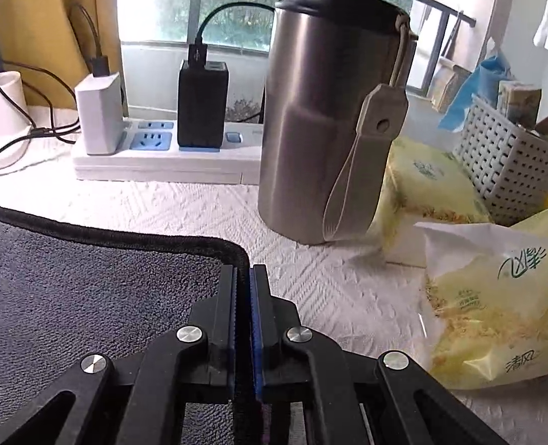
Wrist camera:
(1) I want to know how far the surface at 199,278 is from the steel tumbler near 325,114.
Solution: 0.104 metres
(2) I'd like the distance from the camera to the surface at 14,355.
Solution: 0.092 metres
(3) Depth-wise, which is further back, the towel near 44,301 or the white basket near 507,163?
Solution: the white basket
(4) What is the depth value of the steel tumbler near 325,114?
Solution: 0.157 metres
